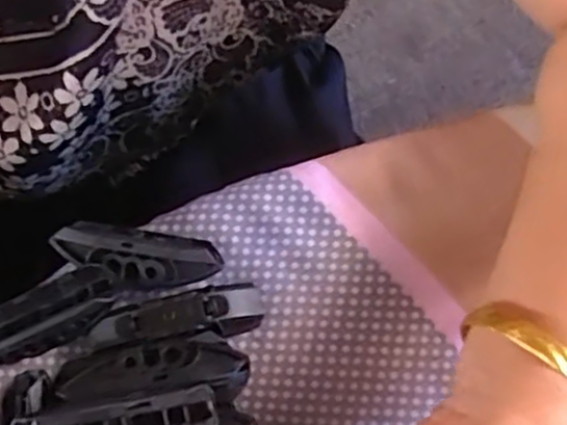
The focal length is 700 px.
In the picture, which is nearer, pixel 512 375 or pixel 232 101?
pixel 512 375

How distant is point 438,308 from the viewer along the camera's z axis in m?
0.31

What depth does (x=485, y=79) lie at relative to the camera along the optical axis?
114.3cm

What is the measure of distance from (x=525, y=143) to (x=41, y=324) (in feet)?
0.73

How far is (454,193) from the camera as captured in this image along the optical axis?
31.8 cm

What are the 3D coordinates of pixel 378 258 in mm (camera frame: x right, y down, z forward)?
(40, 20, 310)

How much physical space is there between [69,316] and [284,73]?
257 millimetres

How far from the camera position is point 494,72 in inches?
45.23

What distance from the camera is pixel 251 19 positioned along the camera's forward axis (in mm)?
346

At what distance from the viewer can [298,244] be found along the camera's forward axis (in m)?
0.31

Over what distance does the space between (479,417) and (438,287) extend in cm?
8.1

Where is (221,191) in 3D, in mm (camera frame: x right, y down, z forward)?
(-28, -9, 310)

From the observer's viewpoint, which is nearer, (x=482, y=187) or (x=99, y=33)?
(x=99, y=33)

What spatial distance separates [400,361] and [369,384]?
0.054ft

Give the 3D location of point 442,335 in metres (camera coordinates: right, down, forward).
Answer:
(0.066, 0.052, 0.306)

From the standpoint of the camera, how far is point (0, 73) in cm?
29.4

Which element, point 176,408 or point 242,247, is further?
point 242,247

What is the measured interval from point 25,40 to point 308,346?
17.9 centimetres

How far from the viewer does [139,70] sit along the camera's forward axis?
0.34 meters

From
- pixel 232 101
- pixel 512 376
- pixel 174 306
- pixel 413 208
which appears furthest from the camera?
pixel 232 101

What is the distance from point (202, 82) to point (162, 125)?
0.03 meters

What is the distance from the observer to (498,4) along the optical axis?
45.31 inches

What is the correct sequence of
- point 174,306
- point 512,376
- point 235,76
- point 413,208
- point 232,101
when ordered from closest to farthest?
point 512,376 < point 174,306 < point 413,208 < point 235,76 < point 232,101
